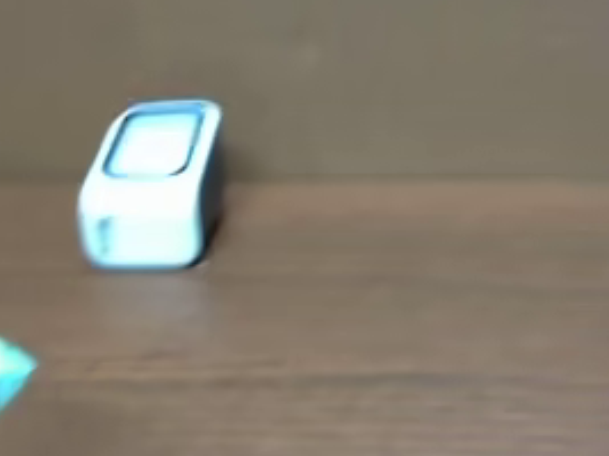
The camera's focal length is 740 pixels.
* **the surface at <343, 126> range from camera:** 25.0 inches
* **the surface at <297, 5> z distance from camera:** 23.5 inches
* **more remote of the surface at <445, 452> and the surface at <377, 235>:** The surface at <377, 235>
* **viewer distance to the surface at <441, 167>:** 24.9 inches
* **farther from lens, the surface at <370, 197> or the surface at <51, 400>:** The surface at <370, 197>
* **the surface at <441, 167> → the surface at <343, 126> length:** 3.5 inches
